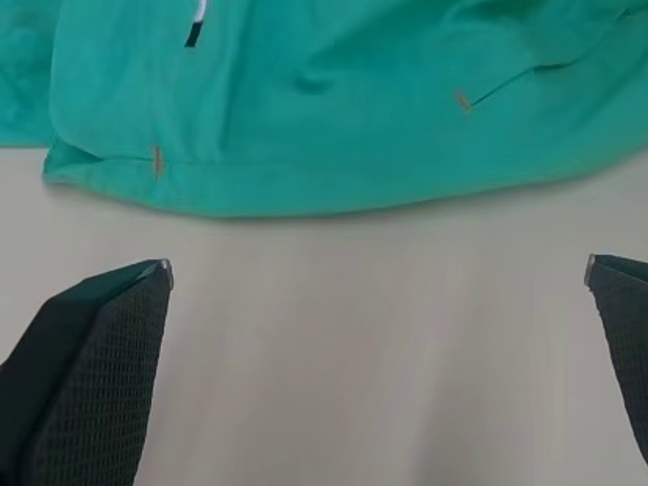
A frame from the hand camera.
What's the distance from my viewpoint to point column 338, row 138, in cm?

20.4 centimeters.

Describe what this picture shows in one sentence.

A teal-green piece of fabric with orange-brown stitched marks lies on a pale, smooth surface, with two dark gripper fingers reaching in from the sides.

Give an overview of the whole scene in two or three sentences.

Teal-green cloth, possibly a garment, is spread across the top of the view on a plain whitish surface. It has some folds, a couple of small orange-brown stitched marks and a small white and black strip near the top. Two dark, textured gripper fingers are spread apart at the left and right edges, with empty surface between them.

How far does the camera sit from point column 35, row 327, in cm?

7.4 centimeters.

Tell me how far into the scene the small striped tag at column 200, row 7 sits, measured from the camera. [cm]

21.4 centimeters.

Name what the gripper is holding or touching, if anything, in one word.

Nothing

